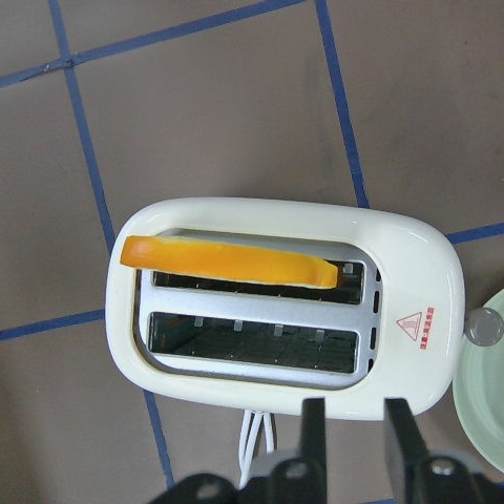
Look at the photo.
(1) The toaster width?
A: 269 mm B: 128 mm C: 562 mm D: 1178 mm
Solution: B: 128 mm
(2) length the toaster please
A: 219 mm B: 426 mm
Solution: A: 219 mm
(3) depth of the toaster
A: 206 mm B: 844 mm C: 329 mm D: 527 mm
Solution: C: 329 mm
